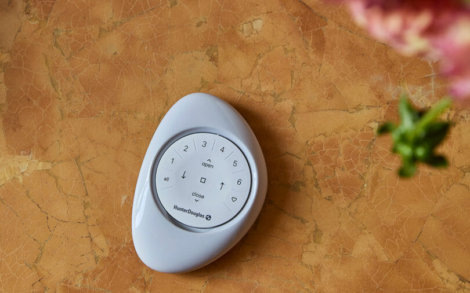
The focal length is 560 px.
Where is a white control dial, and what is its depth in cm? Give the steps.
Location: (202, 180)
Edges: (156, 176), (250, 183)
Span in pixels = sqrt((250 - 156)**2 + (183 - 176)**2) = 94 px
True span ~ 5.8 cm
Depth = focal length * true span / span in pixels = 560 * 5.8 / 94 = 34.6 cm
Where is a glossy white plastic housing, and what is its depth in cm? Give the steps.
Location: (147, 205)
Edges: (168, 271), (220, 99)
Span in pixels = sqrt((220 - 168)**2 + (271 - 99)**2) = 180 px
True span ~ 11.1 cm
Depth = focal length * true span / span in pixels = 560 * 11.1 / 180 = 34.5 cm
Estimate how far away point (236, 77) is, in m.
0.37
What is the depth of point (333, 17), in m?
0.36
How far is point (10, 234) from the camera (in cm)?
38.5
